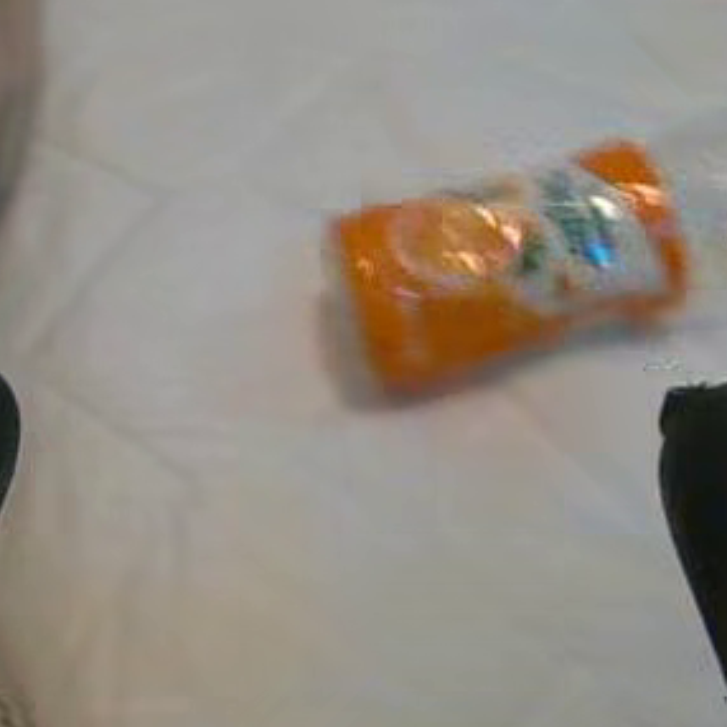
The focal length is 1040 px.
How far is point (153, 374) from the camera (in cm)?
35.6
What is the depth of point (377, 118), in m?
0.41
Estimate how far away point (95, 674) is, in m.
0.30
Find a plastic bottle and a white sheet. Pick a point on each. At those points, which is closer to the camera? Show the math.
Plastic bottle: pixel (705, 217), depth ~ 33.4 cm
White sheet: pixel (354, 667), depth ~ 29.1 cm
Comparison: 29.1 < 33.4
Closer to the camera: white sheet
